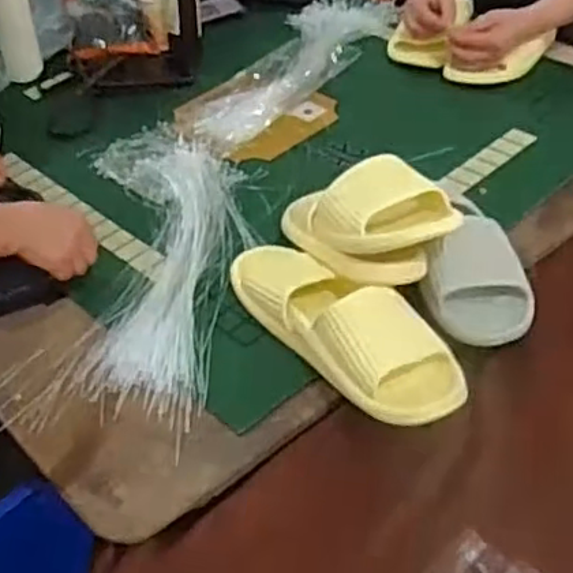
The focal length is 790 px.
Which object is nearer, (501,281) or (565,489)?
(565,489)

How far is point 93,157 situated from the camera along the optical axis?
3.826 ft

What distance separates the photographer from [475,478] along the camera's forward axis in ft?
2.40

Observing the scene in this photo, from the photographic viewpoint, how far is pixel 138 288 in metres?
0.91

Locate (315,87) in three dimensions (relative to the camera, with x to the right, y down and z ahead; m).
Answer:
(0.044, -0.317, 1.278)

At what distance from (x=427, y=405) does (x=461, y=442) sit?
0.07 meters

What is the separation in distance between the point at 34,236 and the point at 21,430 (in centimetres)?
20.7

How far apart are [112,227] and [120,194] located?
0.234 feet

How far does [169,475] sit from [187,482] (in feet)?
0.06

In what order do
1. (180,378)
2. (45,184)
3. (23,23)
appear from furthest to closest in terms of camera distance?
(23,23)
(45,184)
(180,378)

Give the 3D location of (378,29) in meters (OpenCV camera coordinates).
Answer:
(0.158, -0.451, 1.416)

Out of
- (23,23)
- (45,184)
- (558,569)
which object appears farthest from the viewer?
(23,23)

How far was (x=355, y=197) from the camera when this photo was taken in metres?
0.81

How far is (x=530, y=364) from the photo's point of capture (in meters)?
0.83

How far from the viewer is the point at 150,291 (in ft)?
2.95

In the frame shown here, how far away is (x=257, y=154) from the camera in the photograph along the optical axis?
3.768 feet

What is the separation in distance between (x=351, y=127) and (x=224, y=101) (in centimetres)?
20.1

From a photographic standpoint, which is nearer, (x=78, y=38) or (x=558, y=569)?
(x=558, y=569)

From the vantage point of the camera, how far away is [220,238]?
3.212ft

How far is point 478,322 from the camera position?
801 millimetres

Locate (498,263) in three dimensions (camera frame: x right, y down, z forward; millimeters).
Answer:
(216, -23, 850)

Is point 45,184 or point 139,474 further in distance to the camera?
point 45,184

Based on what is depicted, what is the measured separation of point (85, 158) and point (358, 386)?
64.0 cm
